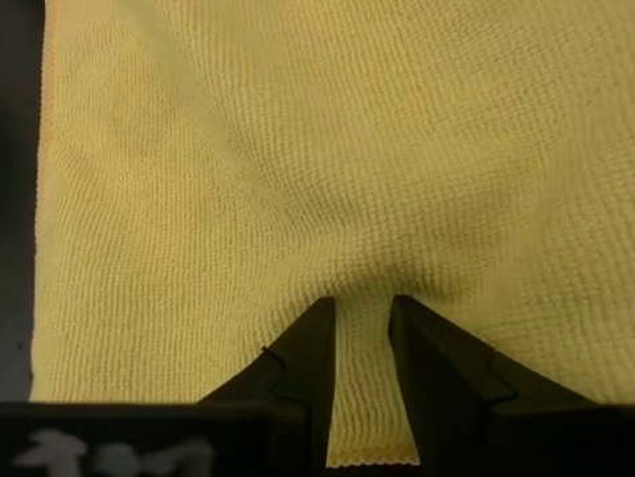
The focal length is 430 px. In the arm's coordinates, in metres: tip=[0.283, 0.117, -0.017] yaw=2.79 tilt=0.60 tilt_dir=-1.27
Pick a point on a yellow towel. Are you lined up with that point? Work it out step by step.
Yellow towel: at (468, 154)
Going straight down, the gripper lands at: (366, 313)
Offset right in the image: about 0.026 m
Offset up in the image: about 0.042 m
Image right, in the arm's axes = (cos(yaw), sin(yaw)) = (cos(2.79), sin(2.79)) = (-0.939, 0.344)
Image up, in the arm's axes = (-sin(yaw), cos(yaw)) = (-0.344, -0.939)
Move = offset right * image right + offset up * image up = 0.026 * (-0.939, 0.344) + 0.042 * (-0.344, -0.939) = (-0.039, -0.030) m
Goal = tip + move = (0.283, 0.117) + (-0.039, -0.030) = (0.244, 0.087) m
Distance to move = sqrt((-0.039)^2 + (-0.030)^2) = 0.049 m
Lined up (within 0.02 m)? 0.049 >= 0.02, so no
